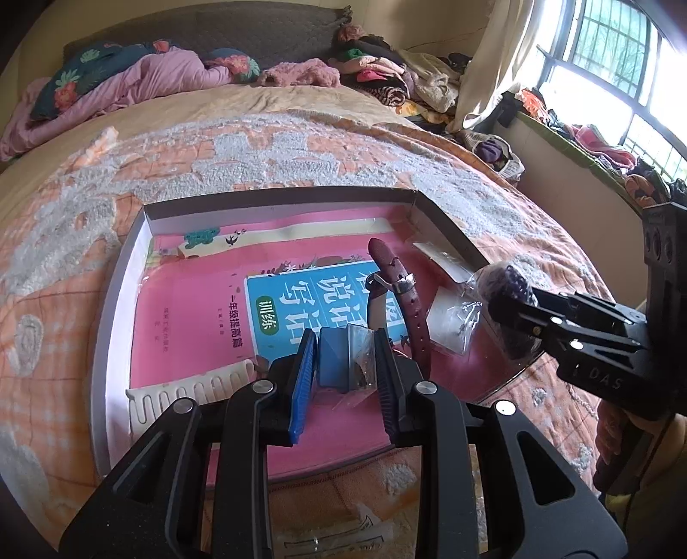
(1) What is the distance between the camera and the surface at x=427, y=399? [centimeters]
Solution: Roughly 7.1 centimeters.
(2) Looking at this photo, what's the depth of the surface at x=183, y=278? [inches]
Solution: The camera is 7.4 inches from the surface at x=183, y=278.
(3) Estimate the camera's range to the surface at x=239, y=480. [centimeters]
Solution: About 4.1 centimeters.
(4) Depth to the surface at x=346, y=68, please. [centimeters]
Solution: 124.4 centimeters.
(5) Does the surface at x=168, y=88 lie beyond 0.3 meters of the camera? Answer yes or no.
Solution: yes
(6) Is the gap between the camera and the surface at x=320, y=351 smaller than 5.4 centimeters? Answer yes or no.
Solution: no
